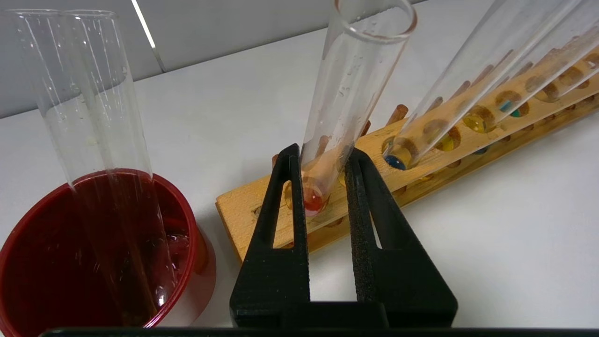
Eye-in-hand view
Question: Give me the range from the camera to the point at (474, 130).
Answer: 18.8 centimeters

Question: What's the length of the vector from the point at (444, 21) to the point at (220, 30)?
Answer: 26.4 centimeters

Question: Looking at this photo, what's the depth of the point at (191, 105)?
Answer: 27.5 centimeters

Question: Please tell me the depth of the point at (183, 58) as seen from the camera.
Answer: 29.8 centimeters

Question: Camera-to-point at (143, 40) range?
Answer: 26.6 centimeters

Question: Is the gap between the camera and the point at (220, 30) smaller than 50 centimeters? (Y/N)
Answer: Y

Question: Where along the depth axis is the point at (244, 43), counting from the camera?
Answer: 31.7 centimeters

